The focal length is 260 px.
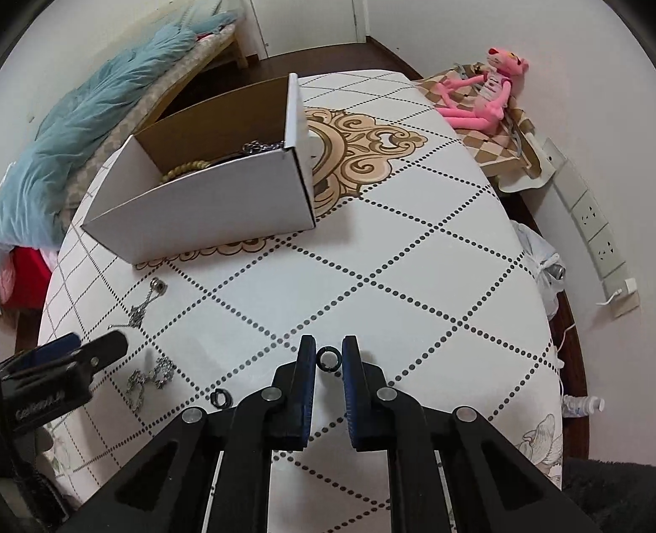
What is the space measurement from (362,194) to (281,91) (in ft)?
0.38

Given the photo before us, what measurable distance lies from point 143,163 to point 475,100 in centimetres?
76.7

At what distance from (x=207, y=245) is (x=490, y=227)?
0.692 ft

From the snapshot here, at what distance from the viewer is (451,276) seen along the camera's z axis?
0.491 feet

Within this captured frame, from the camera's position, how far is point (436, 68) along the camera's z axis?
33.05 inches

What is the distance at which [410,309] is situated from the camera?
144 millimetres

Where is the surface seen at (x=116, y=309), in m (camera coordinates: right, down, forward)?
(-0.189, 0.036, 0.173)

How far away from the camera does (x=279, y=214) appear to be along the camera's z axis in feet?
0.53

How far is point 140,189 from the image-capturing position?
20.4 cm

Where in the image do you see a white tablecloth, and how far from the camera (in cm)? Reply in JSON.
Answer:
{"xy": [414, 252], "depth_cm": 16.1}

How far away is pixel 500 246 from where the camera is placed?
6.05 inches

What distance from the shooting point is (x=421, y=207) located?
17.7 cm

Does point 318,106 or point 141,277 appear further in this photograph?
point 318,106

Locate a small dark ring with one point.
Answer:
(329, 358)

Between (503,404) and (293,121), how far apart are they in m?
0.20

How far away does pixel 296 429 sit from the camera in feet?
0.20

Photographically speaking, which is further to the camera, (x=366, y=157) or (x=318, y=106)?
(x=318, y=106)

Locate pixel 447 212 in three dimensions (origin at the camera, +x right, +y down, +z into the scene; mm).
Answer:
(86, -39, 172)

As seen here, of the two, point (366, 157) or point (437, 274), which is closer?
point (437, 274)
